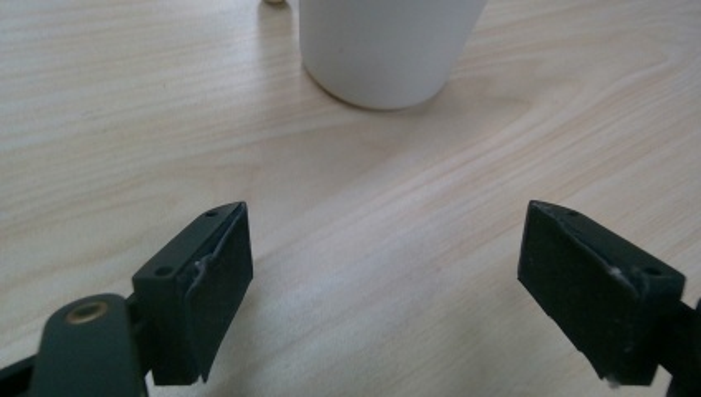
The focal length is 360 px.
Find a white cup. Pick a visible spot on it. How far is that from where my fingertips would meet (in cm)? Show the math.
Where the fingertips would meet: pixel (381, 222), depth ≈ 11.4 cm
White cup: pixel (382, 45), depth ≈ 12.3 cm
Ahead = object depth − fingertip depth = 12.3 − 11.4 = 0.9 cm
Right of the fingertips ≈ 0.1 cm
Down from the fingertips ≈ -6.0 cm
Total distance = √(ahead² + right² + down²) = √(0.9² + 0.1² + (-6.0)²) = 6.1 cm
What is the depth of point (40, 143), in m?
0.13
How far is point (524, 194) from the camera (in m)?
0.15
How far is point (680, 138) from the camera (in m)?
0.18
